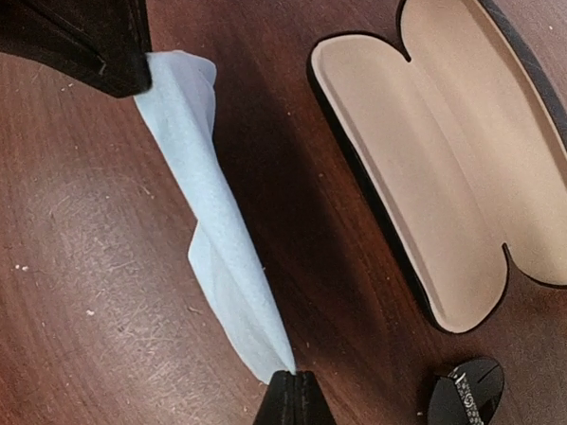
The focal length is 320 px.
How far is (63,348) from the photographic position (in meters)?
0.135

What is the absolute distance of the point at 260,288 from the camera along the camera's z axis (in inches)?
3.66

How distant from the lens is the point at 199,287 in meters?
0.145

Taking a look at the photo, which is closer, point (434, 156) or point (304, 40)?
point (434, 156)

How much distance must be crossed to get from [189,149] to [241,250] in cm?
3.4

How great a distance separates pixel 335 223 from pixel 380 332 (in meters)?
0.059

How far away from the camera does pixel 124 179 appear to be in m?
0.150

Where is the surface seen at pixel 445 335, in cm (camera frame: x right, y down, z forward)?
(8.5, 6.5, 14.7)

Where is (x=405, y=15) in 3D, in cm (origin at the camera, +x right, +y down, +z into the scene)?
(6.2, -10.1, 13.6)

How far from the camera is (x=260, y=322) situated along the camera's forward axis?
0.092 meters

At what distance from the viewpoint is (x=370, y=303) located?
5.82 inches

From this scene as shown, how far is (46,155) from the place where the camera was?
0.490 ft

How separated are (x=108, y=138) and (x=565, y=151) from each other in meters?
0.212

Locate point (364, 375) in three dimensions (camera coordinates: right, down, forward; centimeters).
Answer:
(4.0, 8.1, 14.3)

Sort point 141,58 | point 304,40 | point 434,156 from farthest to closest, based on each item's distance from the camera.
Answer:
point 304,40, point 434,156, point 141,58

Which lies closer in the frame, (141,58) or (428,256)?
(141,58)

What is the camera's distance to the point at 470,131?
0.138 metres

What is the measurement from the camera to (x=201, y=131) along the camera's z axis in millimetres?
95

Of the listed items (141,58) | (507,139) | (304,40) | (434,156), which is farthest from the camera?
(304,40)

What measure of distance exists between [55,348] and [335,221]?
6.55 inches

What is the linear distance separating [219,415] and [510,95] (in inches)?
7.97

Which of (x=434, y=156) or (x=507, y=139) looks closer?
(x=507, y=139)

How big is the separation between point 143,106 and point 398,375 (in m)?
0.166
